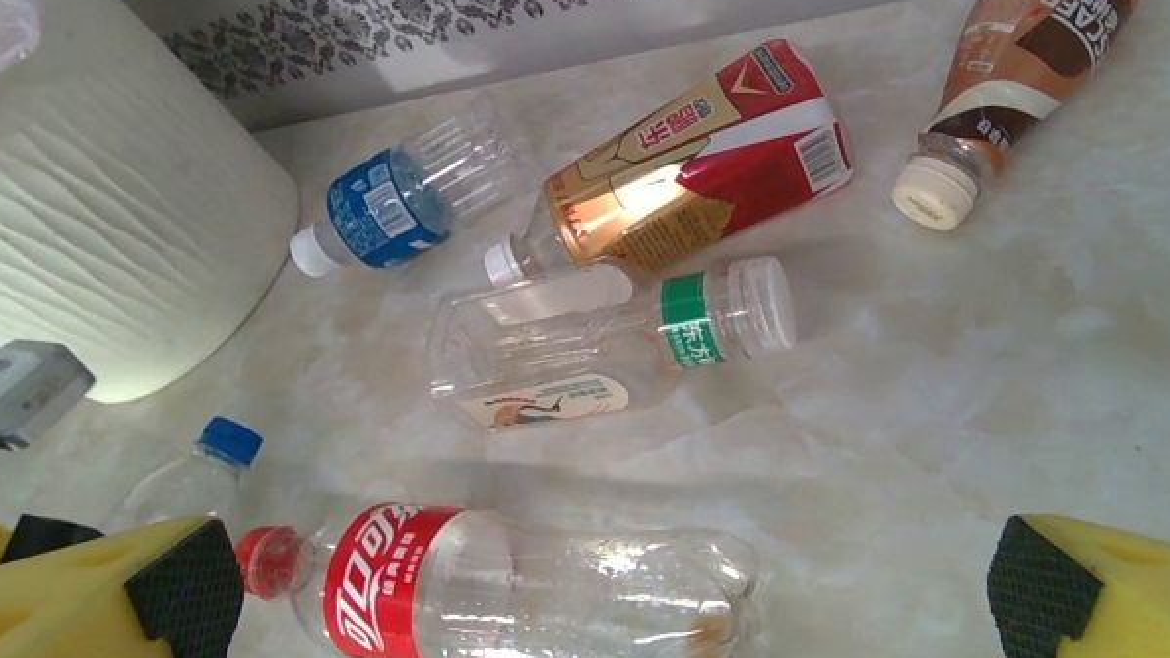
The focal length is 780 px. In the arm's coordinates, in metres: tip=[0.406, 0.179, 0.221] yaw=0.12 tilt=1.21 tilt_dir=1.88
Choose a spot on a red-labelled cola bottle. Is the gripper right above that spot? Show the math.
Red-labelled cola bottle: pixel (515, 609)
Going straight down, the gripper lands: below the picture
Error right in the picture: about -0.123 m
Error up in the picture: about 0.057 m
Picture right, in the arm's axes = (cos(yaw), sin(yaw)) = (cos(0.12), sin(0.12)) = (0.993, 0.120)
Picture up, in the arm's axes = (-sin(yaw), cos(yaw)) = (-0.120, 0.993)
Move = error right * picture right + error up * picture up = -0.123 * (0.993, 0.120) + 0.057 * (-0.120, 0.993) = (-0.129, 0.042) m
Target = tip + move = (0.406, 0.179) + (-0.129, 0.042) = (0.277, 0.221) m
Length of the move = sqrt((-0.129)^2 + 0.042^2) = 0.136 m
Lined up (within 0.02 m)? 0.136 >= 0.02, so no
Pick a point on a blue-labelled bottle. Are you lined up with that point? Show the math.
Blue-labelled bottle: pixel (387, 197)
Going straight down, the gripper lands: below the picture
Error right in the picture: about -0.211 m
Error up in the picture: about 0.287 m
Picture right, in the arm's axes = (cos(yaw), sin(yaw)) = (cos(0.12), sin(0.12)) = (0.993, 0.120)
Picture up, in the arm's axes = (-sin(yaw), cos(yaw)) = (-0.120, 0.993)
Move = error right * picture right + error up * picture up = -0.211 * (0.993, 0.120) + 0.287 * (-0.120, 0.993) = (-0.244, 0.260) m
Target = tip + move = (0.406, 0.179) + (-0.244, 0.260) = (0.162, 0.439) m
Length of the move = sqrt((-0.244)^2 + 0.260^2) = 0.357 m
Lined up (within 0.02 m)? 0.357 >= 0.02, so no
